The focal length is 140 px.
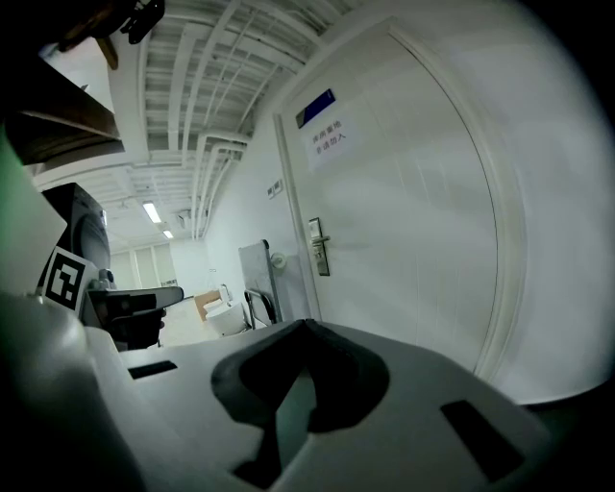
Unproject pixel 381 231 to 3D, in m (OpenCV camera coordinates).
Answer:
(0.299, -0.068, 0.552)

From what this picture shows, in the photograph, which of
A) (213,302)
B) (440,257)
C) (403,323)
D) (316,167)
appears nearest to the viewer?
(440,257)

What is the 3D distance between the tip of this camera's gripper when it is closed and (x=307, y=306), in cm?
97.1

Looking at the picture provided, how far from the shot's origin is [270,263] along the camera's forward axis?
3.163 ft

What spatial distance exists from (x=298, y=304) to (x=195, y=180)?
196.8cm

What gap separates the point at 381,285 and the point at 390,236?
0.219m

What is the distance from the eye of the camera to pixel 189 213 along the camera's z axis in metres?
2.811

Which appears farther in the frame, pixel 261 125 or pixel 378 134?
pixel 261 125

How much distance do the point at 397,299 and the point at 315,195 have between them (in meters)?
0.640

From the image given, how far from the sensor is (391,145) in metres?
0.444

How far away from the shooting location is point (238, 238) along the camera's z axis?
1782 millimetres

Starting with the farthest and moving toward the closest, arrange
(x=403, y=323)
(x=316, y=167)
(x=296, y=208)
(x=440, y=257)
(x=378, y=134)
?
1. (x=296, y=208)
2. (x=316, y=167)
3. (x=403, y=323)
4. (x=378, y=134)
5. (x=440, y=257)

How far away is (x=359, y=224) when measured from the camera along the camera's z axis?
612mm

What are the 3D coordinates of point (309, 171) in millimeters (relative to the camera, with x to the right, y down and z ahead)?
(13, -420, 745)

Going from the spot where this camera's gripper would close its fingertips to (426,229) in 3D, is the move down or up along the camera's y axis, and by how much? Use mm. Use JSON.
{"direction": "up", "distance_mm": 119}

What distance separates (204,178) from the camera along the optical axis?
62.31 inches

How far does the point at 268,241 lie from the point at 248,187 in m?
0.634

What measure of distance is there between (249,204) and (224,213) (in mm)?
1056

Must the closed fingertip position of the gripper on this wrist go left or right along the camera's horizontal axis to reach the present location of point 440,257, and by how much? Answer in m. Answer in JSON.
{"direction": "right", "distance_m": 0.476}

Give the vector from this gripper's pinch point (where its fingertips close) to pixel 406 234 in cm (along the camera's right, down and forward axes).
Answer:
(38.0, -10.1, 37.6)

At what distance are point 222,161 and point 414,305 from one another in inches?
88.08

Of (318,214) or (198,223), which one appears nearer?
(318,214)

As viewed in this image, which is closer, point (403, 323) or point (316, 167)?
point (403, 323)

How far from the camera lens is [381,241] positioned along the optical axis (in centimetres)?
55.7

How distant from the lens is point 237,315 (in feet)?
7.400

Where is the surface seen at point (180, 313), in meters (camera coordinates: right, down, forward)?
(-3.920, 2.033, 3.389)

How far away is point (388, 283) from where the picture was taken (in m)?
0.562
